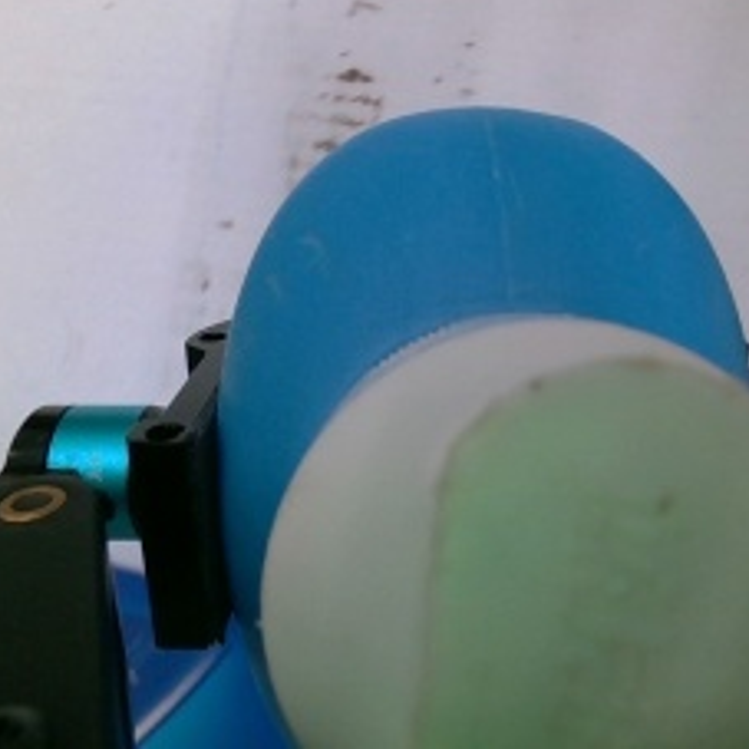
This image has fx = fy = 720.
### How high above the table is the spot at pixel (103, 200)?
Its height is 0.0 centimeters.

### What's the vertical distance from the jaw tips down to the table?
The tips are 23.6 centimeters up.

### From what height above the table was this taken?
It's 35.0 centimeters up.

